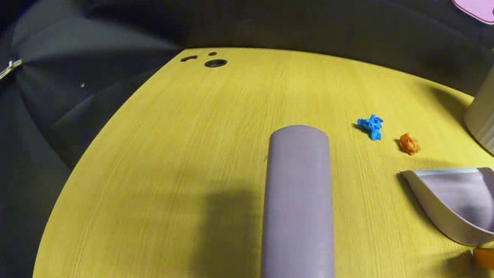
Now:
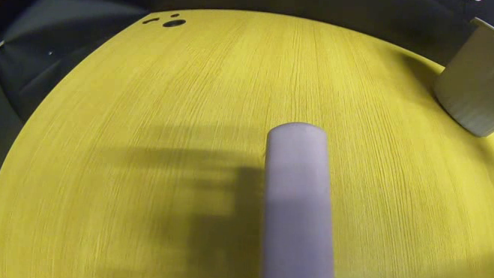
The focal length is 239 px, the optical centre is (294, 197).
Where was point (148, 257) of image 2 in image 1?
hidden
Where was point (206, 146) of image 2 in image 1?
hidden
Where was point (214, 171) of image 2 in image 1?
hidden
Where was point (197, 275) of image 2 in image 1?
out of view
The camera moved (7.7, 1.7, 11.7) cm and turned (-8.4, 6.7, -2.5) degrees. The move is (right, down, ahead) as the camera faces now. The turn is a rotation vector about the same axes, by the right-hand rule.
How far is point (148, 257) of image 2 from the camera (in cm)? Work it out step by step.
Match in image 1: hidden, so can't triangulate
Depth ≈ 18.5 cm
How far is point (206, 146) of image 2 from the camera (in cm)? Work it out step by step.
Match in image 1: hidden, so can't triangulate
Depth ≈ 24.2 cm
